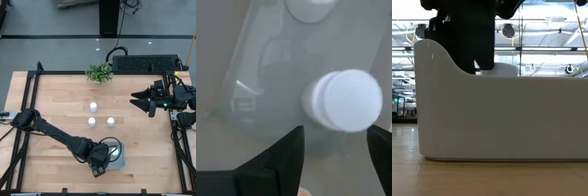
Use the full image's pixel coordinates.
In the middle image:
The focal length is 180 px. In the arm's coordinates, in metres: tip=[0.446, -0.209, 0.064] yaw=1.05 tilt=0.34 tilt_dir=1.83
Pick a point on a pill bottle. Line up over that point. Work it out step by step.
Pill bottle: at (343, 102)
Spot straight below the gripper: (315, 114)
Offset right in the picture ~ 0.001 m
Offset up in the picture ~ 0.019 m
Picture right, in the arm's axes = (cos(yaw), sin(yaw)) = (cos(1.05), sin(1.05)) = (0.498, 0.867)
Picture up, in the arm's axes = (-sin(yaw), cos(yaw)) = (-0.867, 0.498)
Move = offset right * picture right + offset up * picture up = 0.001 * (0.498, 0.867) + 0.019 * (-0.867, 0.498) = (-0.016, 0.010) m
New position = tip + move = (0.446, -0.209) + (-0.016, 0.010) = (0.430, -0.199) m
Length of the move = sqrt((-0.016)**2 + 0.010**2) = 0.019 m
Lined up to begin with (within 0.02 m)? 0.019 < 0.02, so yes
